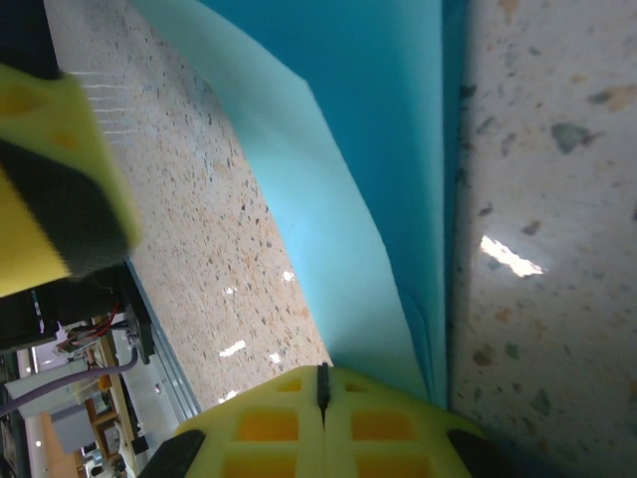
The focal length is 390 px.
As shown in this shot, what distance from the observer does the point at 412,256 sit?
6.5 centimetres

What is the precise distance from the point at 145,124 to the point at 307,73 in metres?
0.15

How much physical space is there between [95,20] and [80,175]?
0.25 m

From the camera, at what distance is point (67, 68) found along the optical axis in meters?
0.43

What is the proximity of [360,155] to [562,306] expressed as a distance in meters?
0.04

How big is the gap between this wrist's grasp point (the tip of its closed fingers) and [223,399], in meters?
0.13

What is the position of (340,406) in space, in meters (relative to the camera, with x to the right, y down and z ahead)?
(0.004, 0.029, 0.070)

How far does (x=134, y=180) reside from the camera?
10.13 inches

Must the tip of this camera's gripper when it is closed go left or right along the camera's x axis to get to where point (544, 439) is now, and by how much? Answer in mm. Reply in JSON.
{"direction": "right", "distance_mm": 31}

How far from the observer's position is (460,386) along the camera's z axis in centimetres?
6.6

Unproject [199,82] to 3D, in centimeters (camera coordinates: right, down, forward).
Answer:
(-4.0, -5.3, 12.8)

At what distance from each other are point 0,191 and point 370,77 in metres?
0.06

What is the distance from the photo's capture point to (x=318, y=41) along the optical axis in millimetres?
69

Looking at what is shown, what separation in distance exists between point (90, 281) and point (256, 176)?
36.0 centimetres

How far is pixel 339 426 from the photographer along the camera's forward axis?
0.06 metres

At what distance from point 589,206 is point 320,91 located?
0.157ft

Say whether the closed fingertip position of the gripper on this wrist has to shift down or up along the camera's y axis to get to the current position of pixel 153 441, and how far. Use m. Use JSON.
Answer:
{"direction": "down", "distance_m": 0.239}

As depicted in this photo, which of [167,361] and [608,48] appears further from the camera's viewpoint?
[167,361]

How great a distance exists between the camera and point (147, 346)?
0.36 meters

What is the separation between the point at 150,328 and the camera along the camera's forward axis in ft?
1.16

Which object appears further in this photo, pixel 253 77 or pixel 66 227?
pixel 253 77

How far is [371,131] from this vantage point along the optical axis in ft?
0.21

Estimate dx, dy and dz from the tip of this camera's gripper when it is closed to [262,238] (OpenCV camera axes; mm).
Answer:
(-19, -36, 23)

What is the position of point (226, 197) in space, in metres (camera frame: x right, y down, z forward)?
(-0.032, -0.015, 0.133)

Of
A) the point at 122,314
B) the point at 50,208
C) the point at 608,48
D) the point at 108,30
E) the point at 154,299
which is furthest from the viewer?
the point at 122,314

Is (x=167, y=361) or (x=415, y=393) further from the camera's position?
(x=167, y=361)

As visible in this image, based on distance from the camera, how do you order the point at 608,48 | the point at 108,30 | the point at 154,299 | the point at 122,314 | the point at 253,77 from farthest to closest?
1. the point at 122,314
2. the point at 154,299
3. the point at 108,30
4. the point at 253,77
5. the point at 608,48
